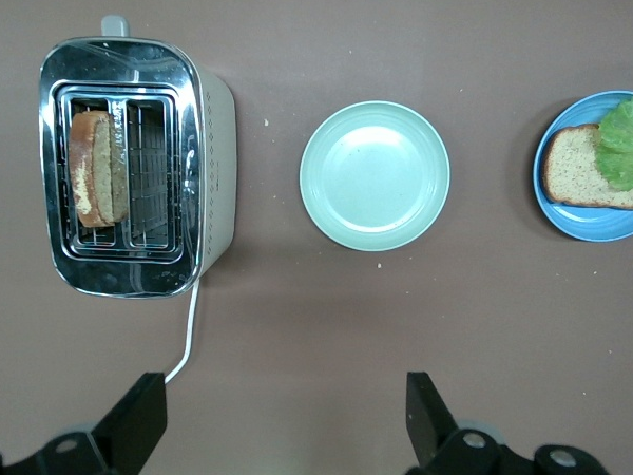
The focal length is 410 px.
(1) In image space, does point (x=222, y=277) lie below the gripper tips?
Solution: No.
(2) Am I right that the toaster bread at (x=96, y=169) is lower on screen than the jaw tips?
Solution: No.
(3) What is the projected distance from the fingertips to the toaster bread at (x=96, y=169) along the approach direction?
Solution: Around 0.193 meters.
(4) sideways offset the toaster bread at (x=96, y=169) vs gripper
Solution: Left: 0.176 meters.
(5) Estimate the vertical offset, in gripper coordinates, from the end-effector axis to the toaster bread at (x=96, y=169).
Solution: Up: 0.094 meters.
